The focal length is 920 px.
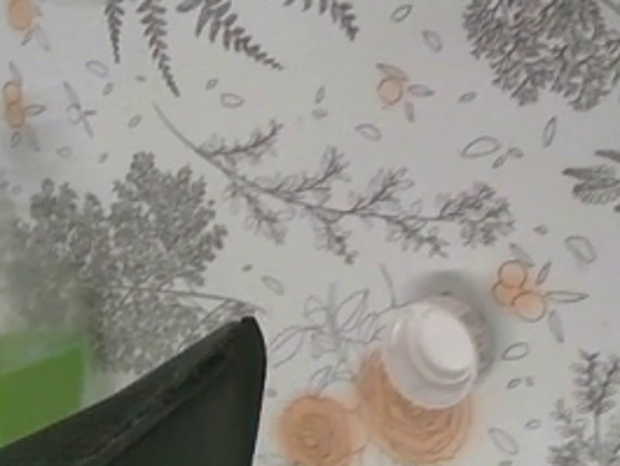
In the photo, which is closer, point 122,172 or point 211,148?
point 211,148

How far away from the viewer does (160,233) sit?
327 mm

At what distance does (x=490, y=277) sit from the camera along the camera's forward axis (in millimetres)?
252

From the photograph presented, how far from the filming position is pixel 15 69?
0.356 m

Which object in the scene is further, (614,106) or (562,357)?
(562,357)

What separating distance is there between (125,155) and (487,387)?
0.494 ft

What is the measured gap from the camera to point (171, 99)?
31.2 centimetres

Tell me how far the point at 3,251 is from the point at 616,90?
9.98 inches

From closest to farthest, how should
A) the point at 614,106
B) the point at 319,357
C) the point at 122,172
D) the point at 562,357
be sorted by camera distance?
the point at 614,106 → the point at 562,357 → the point at 319,357 → the point at 122,172

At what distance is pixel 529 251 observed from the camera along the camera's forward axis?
0.243m

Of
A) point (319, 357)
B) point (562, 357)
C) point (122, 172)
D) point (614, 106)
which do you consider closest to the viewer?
point (614, 106)

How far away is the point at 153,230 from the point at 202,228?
23mm

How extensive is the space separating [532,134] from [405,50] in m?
0.044

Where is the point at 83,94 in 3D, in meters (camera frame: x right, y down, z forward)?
(-0.077, -0.048, 0.336)

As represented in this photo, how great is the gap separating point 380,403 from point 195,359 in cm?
16.6

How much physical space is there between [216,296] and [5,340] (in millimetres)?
79

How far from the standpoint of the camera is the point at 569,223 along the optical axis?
23.5 centimetres

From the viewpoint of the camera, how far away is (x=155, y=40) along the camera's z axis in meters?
0.311

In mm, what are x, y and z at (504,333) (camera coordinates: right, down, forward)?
(54, 28, 253)

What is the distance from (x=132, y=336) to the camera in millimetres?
346

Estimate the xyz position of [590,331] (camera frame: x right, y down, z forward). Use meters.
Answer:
(0.075, 0.026, 0.237)

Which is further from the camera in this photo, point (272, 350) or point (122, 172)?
point (122, 172)

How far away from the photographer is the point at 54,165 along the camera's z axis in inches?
13.90
